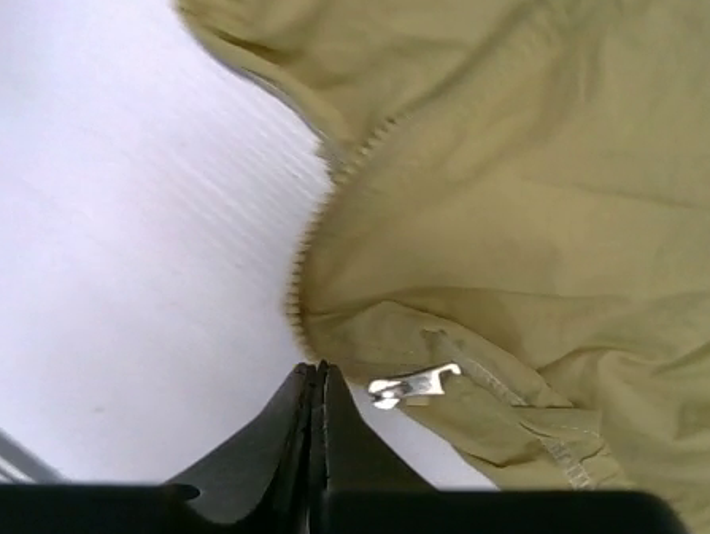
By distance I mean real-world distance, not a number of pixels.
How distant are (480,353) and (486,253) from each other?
33 mm

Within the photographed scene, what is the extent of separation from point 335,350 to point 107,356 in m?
0.088

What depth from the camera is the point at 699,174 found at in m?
0.178

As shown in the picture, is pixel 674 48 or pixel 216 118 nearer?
pixel 674 48

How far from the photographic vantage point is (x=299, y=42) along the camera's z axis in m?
0.189

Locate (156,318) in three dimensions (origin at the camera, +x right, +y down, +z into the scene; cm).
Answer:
(-7.2, 1.9, 22.4)

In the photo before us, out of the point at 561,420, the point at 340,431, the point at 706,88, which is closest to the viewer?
the point at 340,431

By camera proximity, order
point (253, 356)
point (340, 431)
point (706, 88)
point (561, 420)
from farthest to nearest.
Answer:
1. point (253, 356)
2. point (561, 420)
3. point (706, 88)
4. point (340, 431)

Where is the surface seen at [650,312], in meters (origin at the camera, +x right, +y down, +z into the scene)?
(0.089, 0.014, 0.189)

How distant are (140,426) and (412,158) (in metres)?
0.143

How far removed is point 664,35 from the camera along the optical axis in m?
0.174

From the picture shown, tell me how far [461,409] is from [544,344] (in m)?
0.036

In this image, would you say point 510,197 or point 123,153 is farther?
point 123,153

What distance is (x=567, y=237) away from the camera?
0.613ft

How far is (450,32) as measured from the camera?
0.591 ft

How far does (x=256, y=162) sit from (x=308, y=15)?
50 millimetres

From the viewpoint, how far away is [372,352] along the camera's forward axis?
0.210 m

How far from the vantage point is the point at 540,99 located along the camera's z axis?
0.185 m

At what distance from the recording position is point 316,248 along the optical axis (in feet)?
0.686

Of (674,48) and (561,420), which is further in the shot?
(561,420)

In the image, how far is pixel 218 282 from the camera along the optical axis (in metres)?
0.219

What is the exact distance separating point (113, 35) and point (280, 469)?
175 mm

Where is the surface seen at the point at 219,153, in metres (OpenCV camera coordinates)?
(-0.045, -0.038, 0.210)
